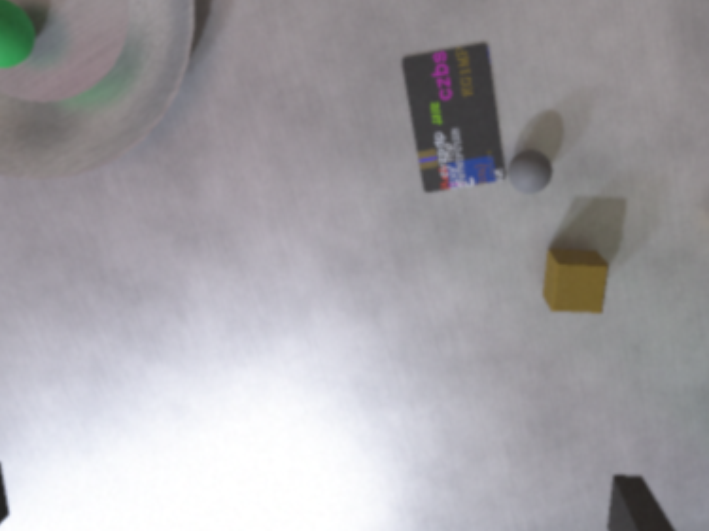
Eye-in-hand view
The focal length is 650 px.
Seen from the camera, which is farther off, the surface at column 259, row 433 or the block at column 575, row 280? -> surface at column 259, row 433
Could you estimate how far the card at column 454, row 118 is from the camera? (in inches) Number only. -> 15.8
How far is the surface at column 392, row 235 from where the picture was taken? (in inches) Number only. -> 16.9
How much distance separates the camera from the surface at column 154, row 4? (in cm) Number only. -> 39.1
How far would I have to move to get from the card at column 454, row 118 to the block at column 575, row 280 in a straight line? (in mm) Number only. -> 127
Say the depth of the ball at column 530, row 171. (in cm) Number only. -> 38.0
